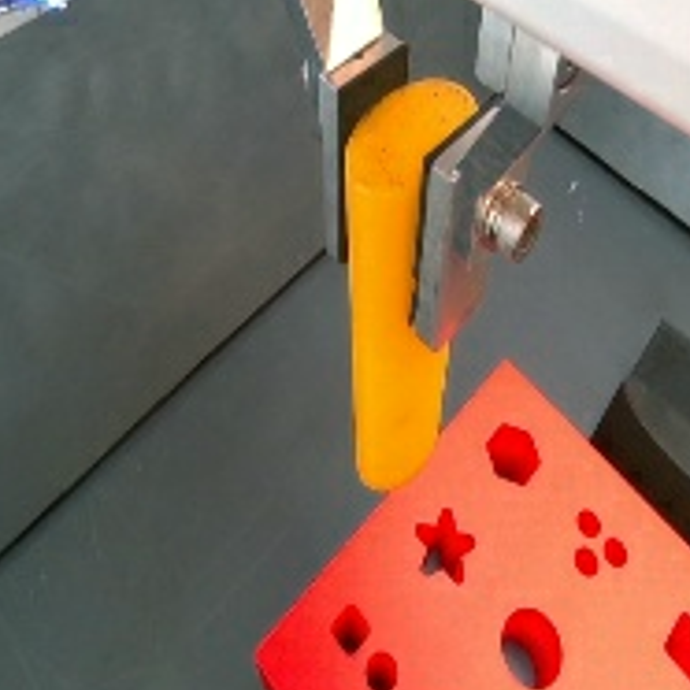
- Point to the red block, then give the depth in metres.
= (539, 636), 0.341 metres
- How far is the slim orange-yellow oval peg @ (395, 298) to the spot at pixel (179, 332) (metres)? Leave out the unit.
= 0.326
